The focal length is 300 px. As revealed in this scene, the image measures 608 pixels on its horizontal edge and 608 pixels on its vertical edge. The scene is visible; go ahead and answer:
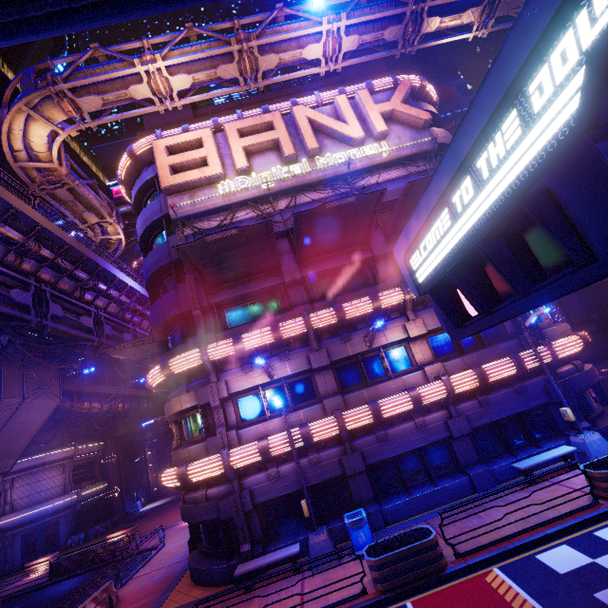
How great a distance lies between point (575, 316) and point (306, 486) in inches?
1733

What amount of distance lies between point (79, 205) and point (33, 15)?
25.4 metres

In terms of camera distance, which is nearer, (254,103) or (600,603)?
(600,603)

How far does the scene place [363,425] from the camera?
13.3m

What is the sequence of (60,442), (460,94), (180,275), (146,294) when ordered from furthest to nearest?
1. (460,94)
2. (60,442)
3. (146,294)
4. (180,275)

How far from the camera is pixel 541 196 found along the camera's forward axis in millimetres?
2076

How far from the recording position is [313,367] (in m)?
14.4

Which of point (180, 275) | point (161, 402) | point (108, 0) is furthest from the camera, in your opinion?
point (161, 402)

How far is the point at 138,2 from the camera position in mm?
2439

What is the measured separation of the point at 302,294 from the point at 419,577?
1171cm

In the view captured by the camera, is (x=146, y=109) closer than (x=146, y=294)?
Yes

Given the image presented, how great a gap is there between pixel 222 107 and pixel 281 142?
9526 millimetres

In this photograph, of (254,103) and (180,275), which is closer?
(180,275)

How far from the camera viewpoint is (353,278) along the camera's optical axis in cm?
1677

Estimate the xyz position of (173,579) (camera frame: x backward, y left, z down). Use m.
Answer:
(-14.08, 6.05, 12.78)

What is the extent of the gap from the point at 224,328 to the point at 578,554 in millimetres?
14737

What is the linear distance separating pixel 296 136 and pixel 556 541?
20380 mm

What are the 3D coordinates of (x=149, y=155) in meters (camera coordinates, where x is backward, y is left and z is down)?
(-18.58, 9.43, -9.09)

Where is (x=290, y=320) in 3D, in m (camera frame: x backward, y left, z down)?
(-14.52, 0.66, 0.79)

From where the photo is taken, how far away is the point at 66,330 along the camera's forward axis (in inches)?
731

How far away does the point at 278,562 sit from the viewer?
12125 millimetres

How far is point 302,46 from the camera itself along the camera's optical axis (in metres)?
17.6

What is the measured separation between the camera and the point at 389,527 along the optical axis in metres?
12.2
